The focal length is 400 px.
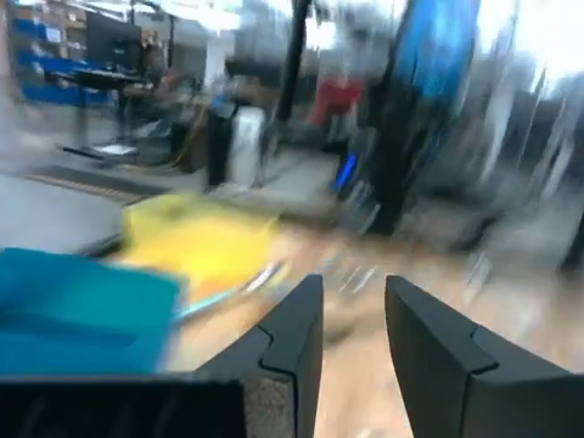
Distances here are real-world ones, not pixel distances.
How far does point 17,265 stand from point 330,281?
0.364 m

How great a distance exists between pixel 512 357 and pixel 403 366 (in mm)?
31

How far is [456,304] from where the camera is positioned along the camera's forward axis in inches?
21.49

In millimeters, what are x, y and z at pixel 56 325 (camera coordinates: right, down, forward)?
(-223, 101, 388)

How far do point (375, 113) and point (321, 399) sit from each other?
0.488 meters

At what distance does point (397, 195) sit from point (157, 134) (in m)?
3.835

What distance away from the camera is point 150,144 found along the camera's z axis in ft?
13.621

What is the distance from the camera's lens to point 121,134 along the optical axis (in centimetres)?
418.7

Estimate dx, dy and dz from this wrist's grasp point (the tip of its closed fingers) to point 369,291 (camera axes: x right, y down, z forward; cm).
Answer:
(9.2, 8.2, 44.2)

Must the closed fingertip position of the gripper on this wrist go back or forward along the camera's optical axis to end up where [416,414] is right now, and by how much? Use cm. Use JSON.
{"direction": "back", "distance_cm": 2.8}

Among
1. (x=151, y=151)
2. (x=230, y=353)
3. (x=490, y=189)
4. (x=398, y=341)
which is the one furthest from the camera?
(x=151, y=151)

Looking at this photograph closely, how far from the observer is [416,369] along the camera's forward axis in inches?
3.14

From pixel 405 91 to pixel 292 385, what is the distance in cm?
67.2

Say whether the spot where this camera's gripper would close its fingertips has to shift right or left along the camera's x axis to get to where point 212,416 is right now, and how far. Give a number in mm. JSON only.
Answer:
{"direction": "left", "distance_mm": 25}

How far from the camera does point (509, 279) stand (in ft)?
2.187

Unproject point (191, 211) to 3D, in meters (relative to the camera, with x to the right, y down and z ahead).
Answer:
(-0.159, -0.013, 0.644)

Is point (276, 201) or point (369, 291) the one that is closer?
point (369, 291)

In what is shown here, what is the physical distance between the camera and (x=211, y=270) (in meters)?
0.527

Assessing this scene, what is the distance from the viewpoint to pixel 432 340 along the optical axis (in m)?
0.071

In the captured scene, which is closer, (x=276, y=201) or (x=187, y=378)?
(x=187, y=378)

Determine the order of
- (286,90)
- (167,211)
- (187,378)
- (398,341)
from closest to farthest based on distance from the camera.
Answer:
(187,378)
(398,341)
(167,211)
(286,90)

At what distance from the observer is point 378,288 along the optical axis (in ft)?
1.849

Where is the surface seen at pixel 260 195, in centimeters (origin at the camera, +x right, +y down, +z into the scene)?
(-6.9, -5.4, 90.9)

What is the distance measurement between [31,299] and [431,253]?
61.5cm

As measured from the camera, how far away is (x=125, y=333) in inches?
15.40

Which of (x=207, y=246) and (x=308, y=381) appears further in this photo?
(x=207, y=246)

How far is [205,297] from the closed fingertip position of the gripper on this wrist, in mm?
392
